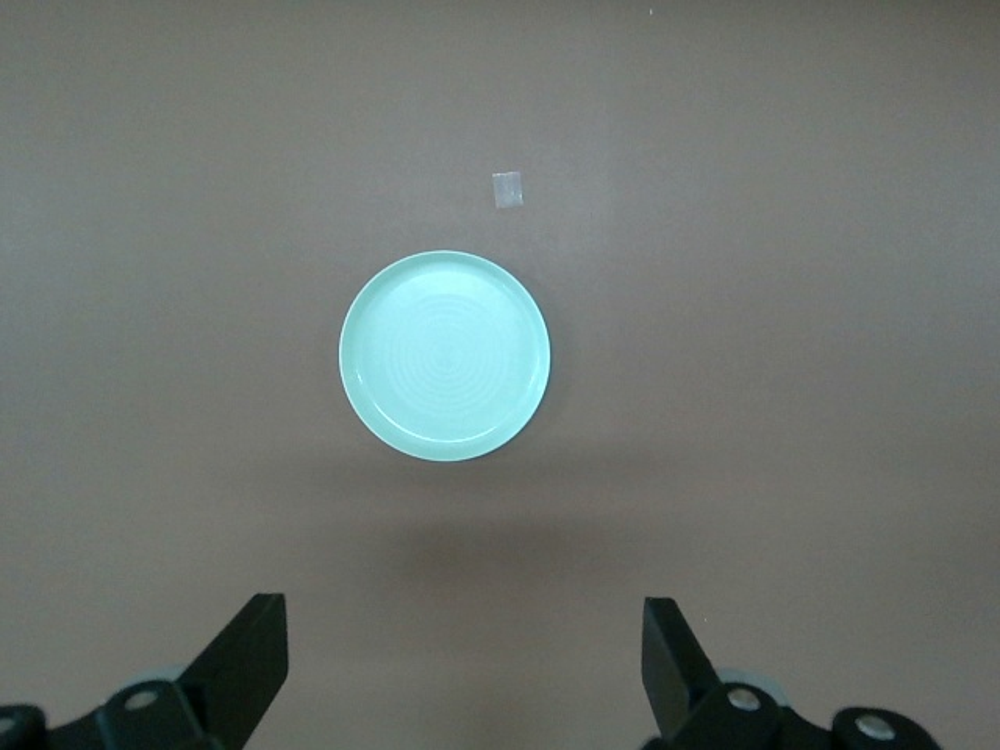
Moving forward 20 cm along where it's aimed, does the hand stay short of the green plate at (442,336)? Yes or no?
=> yes
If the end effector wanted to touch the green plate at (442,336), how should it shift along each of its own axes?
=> left by 0.045 m, up by 0.069 m and forward by 0.382 m
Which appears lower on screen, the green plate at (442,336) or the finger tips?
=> the finger tips
